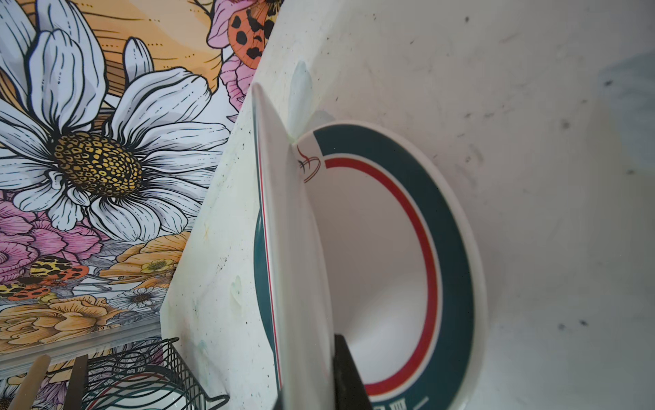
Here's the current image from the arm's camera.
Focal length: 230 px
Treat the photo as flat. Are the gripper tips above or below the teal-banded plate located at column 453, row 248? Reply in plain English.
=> The gripper tips appear below the teal-banded plate located at column 453, row 248 in the photo.
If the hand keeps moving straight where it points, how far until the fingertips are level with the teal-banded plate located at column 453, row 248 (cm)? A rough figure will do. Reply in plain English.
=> Around 2 cm forward.
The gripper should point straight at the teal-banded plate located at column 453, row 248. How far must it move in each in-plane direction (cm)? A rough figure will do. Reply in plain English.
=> It needs 6 cm to the right and 3 cm up.
